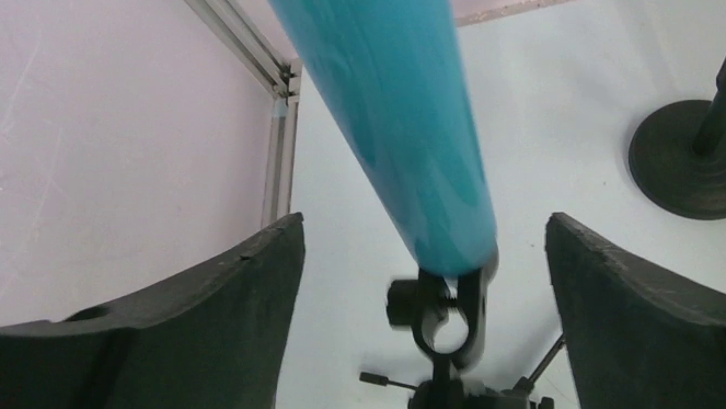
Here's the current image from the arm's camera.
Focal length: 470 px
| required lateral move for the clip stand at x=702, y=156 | right |
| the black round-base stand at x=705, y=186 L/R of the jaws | right |
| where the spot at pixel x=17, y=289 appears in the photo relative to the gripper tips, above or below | below |
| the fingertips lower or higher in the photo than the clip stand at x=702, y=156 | lower |
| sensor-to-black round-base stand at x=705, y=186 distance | 38 cm |
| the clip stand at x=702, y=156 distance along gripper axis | 17 cm |
